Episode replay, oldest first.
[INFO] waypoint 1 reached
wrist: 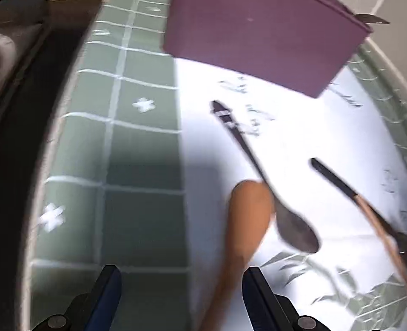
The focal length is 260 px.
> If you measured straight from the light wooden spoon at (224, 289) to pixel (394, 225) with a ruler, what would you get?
~19.5 centimeters
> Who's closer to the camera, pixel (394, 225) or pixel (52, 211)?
Looks like pixel (52, 211).
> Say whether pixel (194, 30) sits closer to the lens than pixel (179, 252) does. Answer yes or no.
No
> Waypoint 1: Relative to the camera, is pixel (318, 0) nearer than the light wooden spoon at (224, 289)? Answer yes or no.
No
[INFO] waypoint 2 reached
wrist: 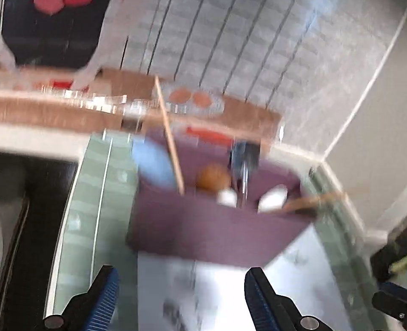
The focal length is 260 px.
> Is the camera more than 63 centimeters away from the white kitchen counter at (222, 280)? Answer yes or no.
No
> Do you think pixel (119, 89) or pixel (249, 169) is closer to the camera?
Pixel (249, 169), I think.
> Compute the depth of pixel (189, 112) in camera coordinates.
Around 42.1 centimeters.
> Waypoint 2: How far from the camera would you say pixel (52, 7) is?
26.9 centimeters.
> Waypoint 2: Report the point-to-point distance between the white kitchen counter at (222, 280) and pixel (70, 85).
Roughly 35.0 centimeters.
